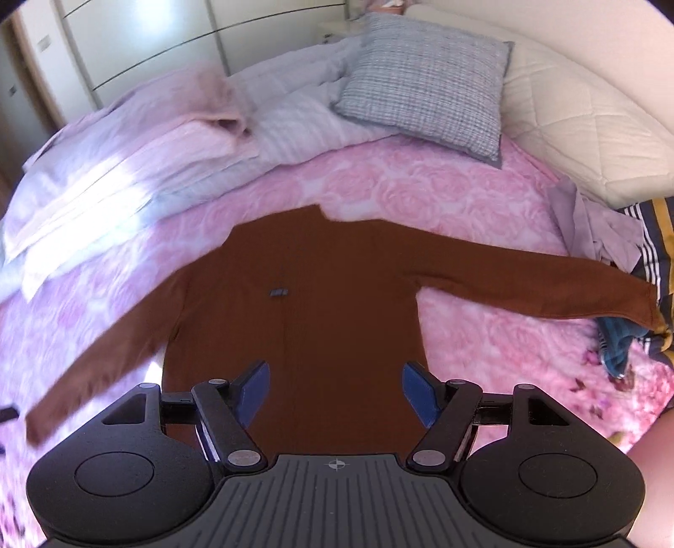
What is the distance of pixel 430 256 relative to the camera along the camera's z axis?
19.61 inches

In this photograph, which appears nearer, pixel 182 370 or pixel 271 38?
pixel 182 370

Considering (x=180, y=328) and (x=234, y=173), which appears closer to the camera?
(x=180, y=328)

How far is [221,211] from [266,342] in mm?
348

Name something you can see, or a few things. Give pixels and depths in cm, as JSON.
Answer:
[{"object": "pink floral bedspread", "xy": [421, 185], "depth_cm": 61.9}, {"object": "brown garment", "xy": [303, 304], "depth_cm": 48.6}]

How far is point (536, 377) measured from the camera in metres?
0.37

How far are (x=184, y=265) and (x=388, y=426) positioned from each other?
48.3cm

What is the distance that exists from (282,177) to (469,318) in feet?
1.65

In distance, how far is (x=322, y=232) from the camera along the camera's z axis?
0.56 m

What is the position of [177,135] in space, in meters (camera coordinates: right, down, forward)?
(-0.321, -0.306, 0.504)

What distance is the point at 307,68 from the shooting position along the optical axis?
0.80 meters

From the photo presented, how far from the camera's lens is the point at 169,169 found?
0.56m

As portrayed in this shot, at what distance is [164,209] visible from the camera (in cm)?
61.9

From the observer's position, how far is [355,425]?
371 mm

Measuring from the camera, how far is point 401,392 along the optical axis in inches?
15.29

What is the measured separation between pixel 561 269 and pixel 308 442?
0.47 m

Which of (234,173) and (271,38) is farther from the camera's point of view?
(271,38)

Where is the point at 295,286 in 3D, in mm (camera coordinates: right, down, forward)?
(-73, -7, 508)
